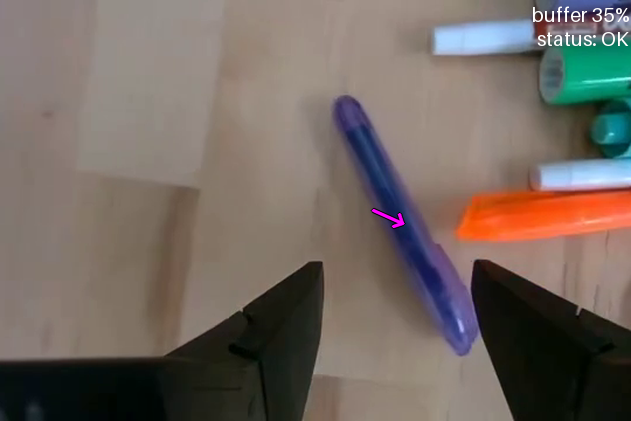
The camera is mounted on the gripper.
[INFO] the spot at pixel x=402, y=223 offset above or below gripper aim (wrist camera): up by 1 centimeter
